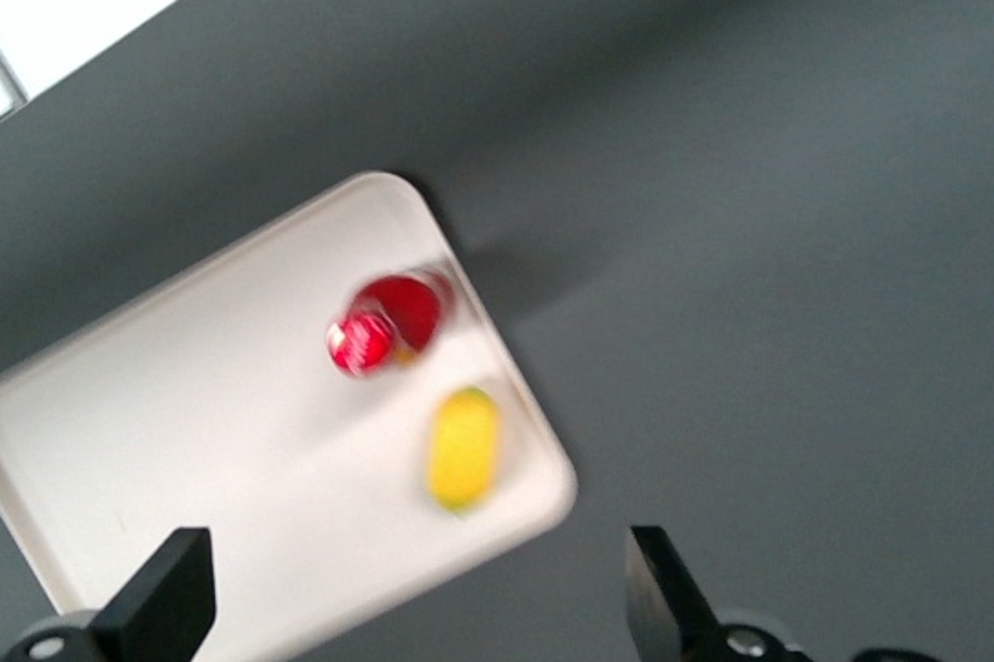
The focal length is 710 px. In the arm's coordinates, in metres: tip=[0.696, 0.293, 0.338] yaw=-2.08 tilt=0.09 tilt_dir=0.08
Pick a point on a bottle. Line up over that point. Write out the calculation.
Bottle: pixel (394, 316)
Where the gripper would land: (470, 349)
Offset right in the picture ≈ -0.031 m
Offset up in the picture ≈ 0.034 m
Picture right, in the arm's axes = (cos(yaw), sin(yaw)) = (cos(-2.08), sin(-2.08)) = (-0.487, -0.873)
Picture up, in the arm's axes = (-sin(yaw), cos(yaw)) = (0.873, -0.487)
Move = offset right * picture right + offset up * picture up = -0.031 * (-0.487, -0.873) + 0.034 * (0.873, -0.487) = (0.045, 0.011) m
Goal = tip + move = (0.696, 0.293) + (0.045, 0.011) = (0.741, 0.304) m
Distance to move = sqrt(0.045^2 + 0.011^2) = 0.046 m
Lined up before the move (within 0.02 m)? 0.046 >= 0.02, so no
